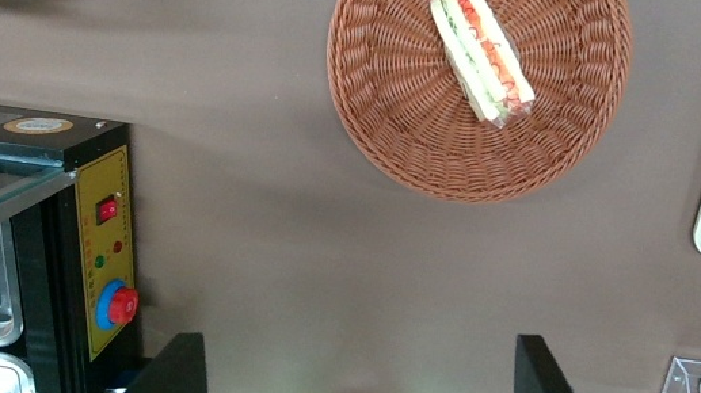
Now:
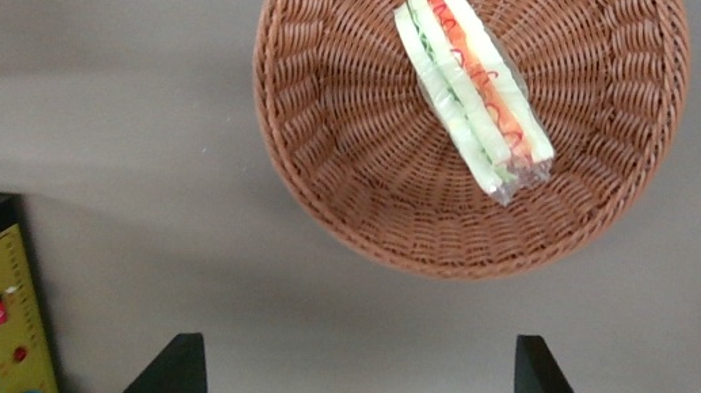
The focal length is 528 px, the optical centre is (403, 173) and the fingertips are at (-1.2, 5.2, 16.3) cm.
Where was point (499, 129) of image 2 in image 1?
[499, 79]
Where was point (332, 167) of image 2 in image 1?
[374, 113]
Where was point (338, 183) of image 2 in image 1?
[378, 125]
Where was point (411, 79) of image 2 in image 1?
[437, 51]
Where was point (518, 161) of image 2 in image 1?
[511, 101]
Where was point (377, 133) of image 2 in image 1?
[409, 90]
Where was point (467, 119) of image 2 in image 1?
[477, 73]
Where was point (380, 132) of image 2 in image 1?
[411, 89]
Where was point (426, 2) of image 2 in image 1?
out of view
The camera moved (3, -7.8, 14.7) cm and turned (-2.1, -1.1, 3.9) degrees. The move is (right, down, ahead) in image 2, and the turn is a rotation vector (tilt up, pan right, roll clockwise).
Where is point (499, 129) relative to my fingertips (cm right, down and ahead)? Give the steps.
Same point in image 1: (499, 79)
Lens distortion: small
Without the rotation = (499, 79) rotated by (2.1, 1.1, -3.9) degrees = (503, 52)
Parallax in y = 52 − 129 = -77 px
Pixels from centre = 52 − 173 = -121 px
Depth = (focal length × move down − pixels from centre × move ahead) ÷ parallax = (528 × (-7.8) − (-121) × 14.7) ÷ (-77) = (-4118.4 − (-1778.7)) ÷ (-77) = -2339.7 ÷ (-77) = 30.4 cm
Right of the camera = (x − centre x) × depth ÷ focal length = (499 − 403) × 30.4 ÷ 528 = 5.5 cm
Down from the camera = (y − centre y) × depth ÷ focal length = (129 − 173) × 30.4 ÷ 528 = -2.5 cm
From the fingertips = (right, down, depth) − fingertips = (5.5, -2.5, 30.4) − (-1.2, 5.2, 16.3) = (6.7, -7.7, 14.1) cm
Is that point where the fingertips would close? no
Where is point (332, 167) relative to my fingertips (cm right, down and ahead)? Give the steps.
Same point in image 1: (374, 113)
Lens distortion: small
Without the rotation = (374, 113) rotated by (2.1, 1.1, -3.9) degrees = (379, 95)
Parallax in y = 95 − 167 = -72 px
Pixels from centre = 95 − 173 = -78 px
Depth = (focal length × move down − pixels from centre × move ahead) ÷ parallax = (528 × (-7.8) − (-78) × 14.7) ÷ (-72) = (-4118.4 − (-1146.6)) ÷ (-72) = -2971.8 ÷ (-72) = 41.3 cm
Right of the camera = (x − centre x) × depth ÷ focal length = (332 − 403) × 41.3 ÷ 528 = -5.6 cm
Down from the camera = (y − centre y) × depth ÷ focal length = (167 − 173) × 41.3 ÷ 528 = -0.5 cm
From the fingertips = (right, down, depth) − fingertips = (-5.6, -0.5, 41.3) − (-1.2, 5.2, 16.3) = (-4.4, -5.7, 25.0) cm
Is that point where the fingertips would close? no
